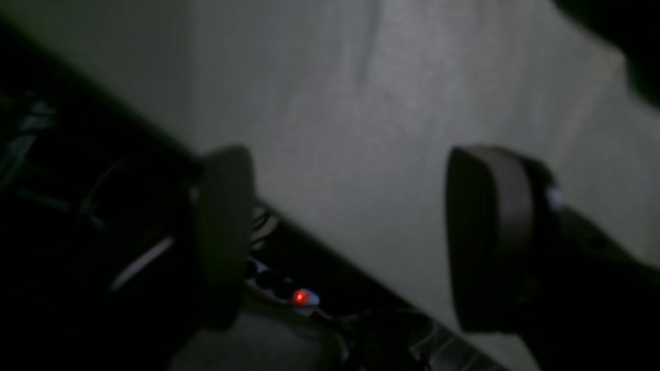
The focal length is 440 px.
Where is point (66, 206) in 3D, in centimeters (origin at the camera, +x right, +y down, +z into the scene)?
(-51.1, 4.3, 88.4)

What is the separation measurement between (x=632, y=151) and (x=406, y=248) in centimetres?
15.4

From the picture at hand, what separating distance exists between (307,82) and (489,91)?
10.5 centimetres

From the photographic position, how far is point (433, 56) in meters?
0.25

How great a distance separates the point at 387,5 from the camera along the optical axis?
0.810ft

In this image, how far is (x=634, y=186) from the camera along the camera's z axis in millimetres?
259

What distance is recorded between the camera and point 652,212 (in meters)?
0.26

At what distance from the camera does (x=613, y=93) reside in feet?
0.85

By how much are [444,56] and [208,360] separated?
88.6 cm

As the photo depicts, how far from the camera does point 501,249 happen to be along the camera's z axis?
7.8 centimetres

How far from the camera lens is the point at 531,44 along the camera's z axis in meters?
0.26

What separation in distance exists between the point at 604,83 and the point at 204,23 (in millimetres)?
234

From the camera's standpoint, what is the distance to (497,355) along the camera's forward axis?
0.827ft

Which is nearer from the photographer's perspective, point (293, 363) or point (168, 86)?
point (168, 86)

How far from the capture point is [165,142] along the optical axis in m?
0.23

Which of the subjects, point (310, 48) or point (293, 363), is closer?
point (310, 48)

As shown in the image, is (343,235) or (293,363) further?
(293,363)

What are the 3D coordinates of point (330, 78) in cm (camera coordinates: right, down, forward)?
(0.1, -5.8, 24.3)

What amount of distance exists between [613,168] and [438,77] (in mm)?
122

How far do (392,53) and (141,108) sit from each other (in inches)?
5.35

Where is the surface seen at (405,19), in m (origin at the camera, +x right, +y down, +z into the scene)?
(0.043, -0.093, 0.248)
